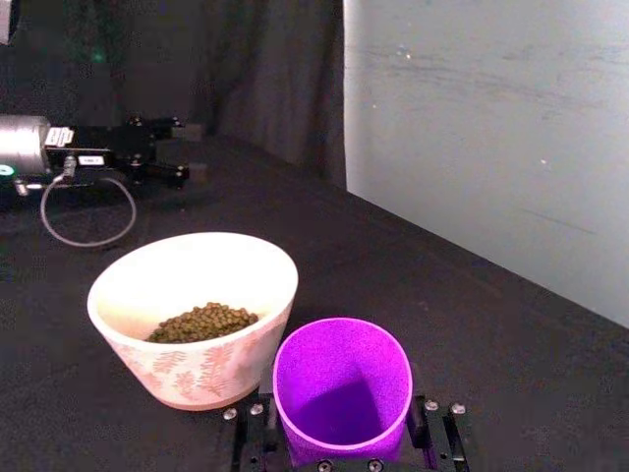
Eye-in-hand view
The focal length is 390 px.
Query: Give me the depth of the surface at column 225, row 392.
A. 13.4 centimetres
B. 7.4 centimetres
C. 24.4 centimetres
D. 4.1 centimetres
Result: C.
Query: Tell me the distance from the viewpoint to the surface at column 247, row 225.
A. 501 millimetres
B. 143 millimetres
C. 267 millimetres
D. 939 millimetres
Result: A.
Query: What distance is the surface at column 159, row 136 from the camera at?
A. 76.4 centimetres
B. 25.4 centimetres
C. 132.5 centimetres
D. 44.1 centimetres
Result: D.
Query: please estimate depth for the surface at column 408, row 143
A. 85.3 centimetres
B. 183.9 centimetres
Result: A.
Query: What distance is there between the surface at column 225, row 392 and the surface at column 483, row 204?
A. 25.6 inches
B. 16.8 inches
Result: A.
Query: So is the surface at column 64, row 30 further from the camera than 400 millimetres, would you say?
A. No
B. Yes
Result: B.
